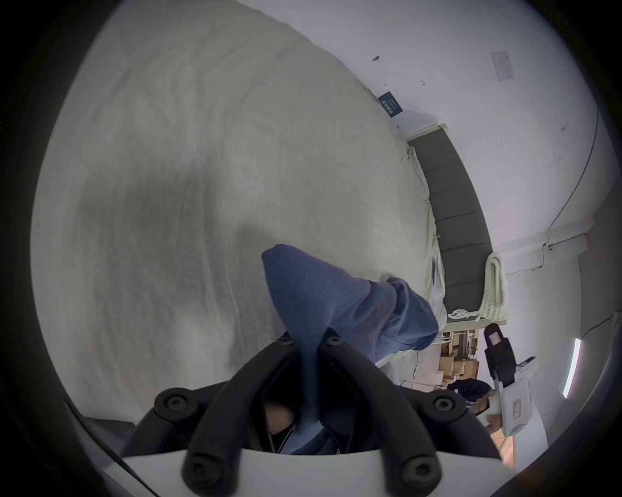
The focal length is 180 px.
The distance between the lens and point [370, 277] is 30.6 cm.
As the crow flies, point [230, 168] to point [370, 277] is 26.7 cm.
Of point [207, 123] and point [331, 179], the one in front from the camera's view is point [207, 123].
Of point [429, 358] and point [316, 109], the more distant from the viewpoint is point [429, 358].
